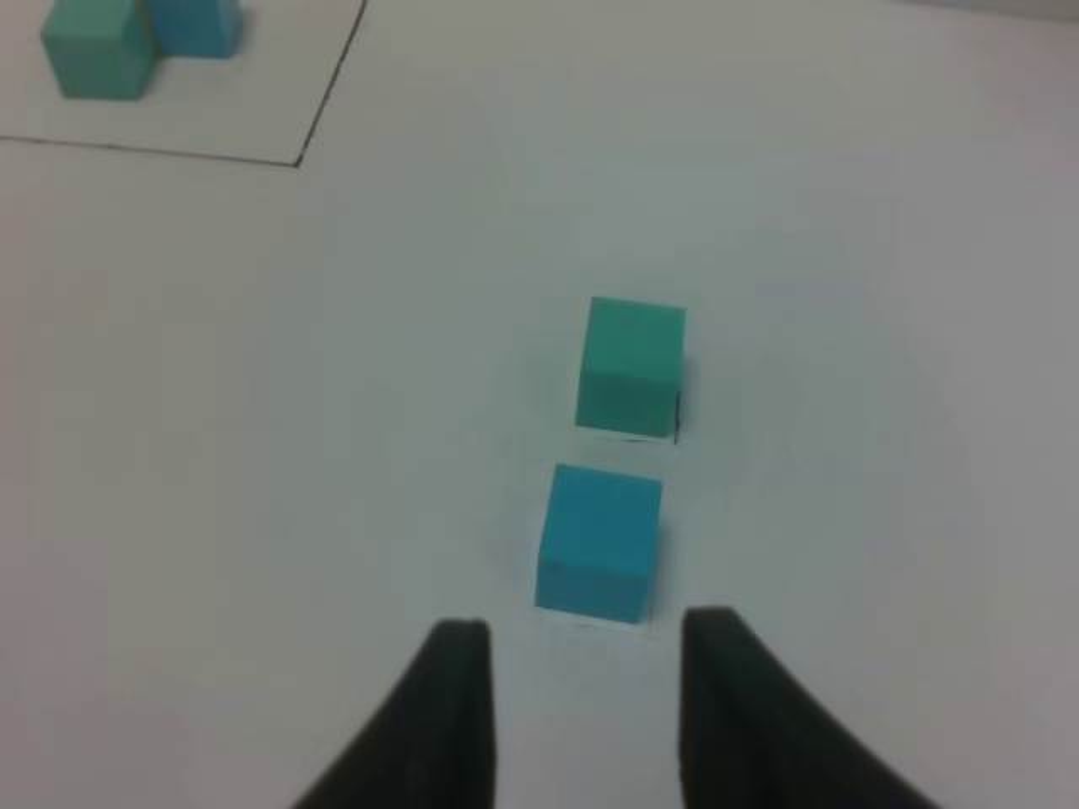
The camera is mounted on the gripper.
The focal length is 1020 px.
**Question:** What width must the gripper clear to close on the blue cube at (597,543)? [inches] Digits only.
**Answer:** 1.6

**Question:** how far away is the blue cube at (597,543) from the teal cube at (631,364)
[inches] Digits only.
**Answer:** 3.3

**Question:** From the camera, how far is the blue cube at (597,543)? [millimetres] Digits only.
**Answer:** 363

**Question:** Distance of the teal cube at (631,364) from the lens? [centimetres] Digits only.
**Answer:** 41.4

